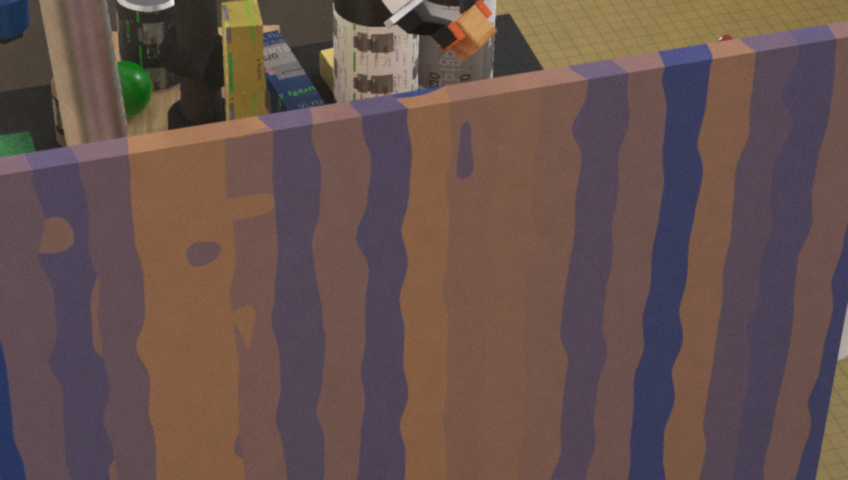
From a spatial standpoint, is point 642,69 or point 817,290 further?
point 817,290

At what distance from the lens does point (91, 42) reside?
175.2 centimetres

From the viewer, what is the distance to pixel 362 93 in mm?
2289

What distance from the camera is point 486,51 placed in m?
2.323

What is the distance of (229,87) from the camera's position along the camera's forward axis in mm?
2182

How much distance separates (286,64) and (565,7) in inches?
59.46

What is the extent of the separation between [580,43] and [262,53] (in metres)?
1.630

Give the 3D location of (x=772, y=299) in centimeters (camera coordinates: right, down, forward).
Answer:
(28.1, 4.8, 179.3)

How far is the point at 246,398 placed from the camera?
168.6 cm

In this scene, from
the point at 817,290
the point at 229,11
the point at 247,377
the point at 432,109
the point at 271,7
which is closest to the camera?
the point at 432,109

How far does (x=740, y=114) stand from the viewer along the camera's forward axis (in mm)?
1660

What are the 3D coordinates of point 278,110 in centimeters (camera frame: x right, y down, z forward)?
(-15.3, -13.7, 234.3)

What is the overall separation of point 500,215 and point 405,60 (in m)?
0.652

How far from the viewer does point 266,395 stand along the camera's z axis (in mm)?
1691

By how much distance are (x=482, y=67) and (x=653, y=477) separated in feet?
1.979

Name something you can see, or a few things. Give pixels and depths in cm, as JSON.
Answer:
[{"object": "cube", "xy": [473, 32], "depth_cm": 186.8}]

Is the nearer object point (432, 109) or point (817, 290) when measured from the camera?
point (432, 109)

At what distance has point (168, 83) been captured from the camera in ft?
7.879
